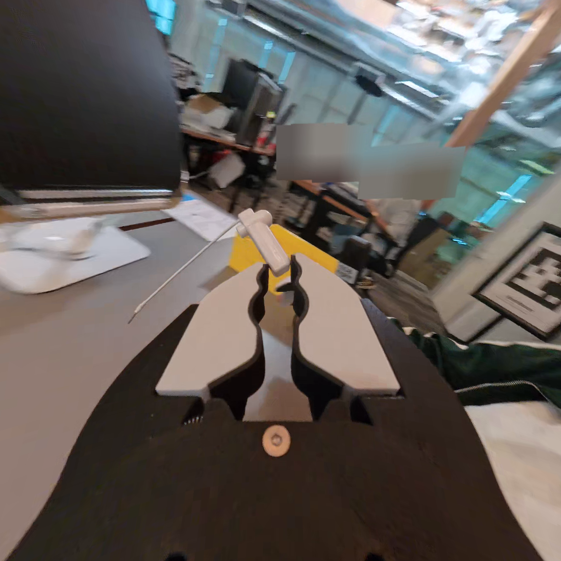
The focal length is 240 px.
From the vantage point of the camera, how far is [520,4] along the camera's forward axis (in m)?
1.835

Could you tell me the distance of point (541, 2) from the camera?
1952mm

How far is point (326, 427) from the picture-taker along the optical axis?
0.172 ft

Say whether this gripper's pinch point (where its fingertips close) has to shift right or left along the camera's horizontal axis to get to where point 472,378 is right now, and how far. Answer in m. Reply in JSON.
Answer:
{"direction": "right", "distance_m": 0.352}

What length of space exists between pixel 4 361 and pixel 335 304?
384 millimetres

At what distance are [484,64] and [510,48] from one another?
276 mm

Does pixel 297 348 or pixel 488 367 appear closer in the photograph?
pixel 297 348

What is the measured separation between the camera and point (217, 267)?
23.73 inches

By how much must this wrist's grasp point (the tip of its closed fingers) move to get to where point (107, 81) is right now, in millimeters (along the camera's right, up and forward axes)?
(-237, 265, 180)

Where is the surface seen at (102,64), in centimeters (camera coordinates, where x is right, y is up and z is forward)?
(-24.0, 29.3, 31.8)

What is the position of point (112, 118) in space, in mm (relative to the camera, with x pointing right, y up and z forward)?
(-240, 231, 336)

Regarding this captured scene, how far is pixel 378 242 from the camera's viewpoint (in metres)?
2.074

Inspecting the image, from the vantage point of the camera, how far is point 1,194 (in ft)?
0.813

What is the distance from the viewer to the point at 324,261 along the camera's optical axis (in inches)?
29.11

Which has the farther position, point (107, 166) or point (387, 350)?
point (107, 166)

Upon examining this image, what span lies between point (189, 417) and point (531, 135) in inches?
192.48

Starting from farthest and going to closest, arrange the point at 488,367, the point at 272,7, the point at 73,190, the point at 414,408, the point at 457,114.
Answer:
the point at 272,7
the point at 457,114
the point at 488,367
the point at 73,190
the point at 414,408

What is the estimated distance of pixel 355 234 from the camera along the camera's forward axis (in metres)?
2.178

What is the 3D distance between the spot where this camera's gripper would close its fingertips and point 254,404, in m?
0.291

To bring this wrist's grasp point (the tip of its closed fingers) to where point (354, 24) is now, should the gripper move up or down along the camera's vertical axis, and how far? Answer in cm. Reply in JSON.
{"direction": "up", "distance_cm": 401.4}

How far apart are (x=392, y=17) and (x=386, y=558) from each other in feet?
17.405

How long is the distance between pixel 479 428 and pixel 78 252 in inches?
27.92

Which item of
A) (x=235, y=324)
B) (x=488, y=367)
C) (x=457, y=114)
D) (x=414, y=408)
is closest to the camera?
(x=414, y=408)

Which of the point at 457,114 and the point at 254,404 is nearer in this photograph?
the point at 254,404

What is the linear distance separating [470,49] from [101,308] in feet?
15.189

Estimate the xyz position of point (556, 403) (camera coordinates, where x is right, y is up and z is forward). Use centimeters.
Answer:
(36.3, -16.2, 31.0)

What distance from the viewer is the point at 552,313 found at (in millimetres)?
744
